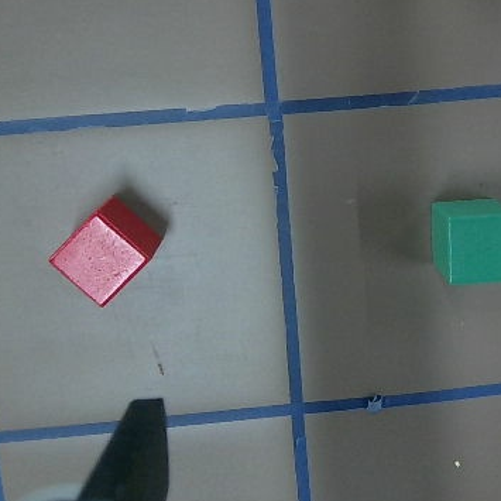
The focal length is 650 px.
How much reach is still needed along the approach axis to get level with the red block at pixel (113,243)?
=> It's 27.4cm.
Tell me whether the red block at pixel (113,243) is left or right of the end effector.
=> My answer: left.
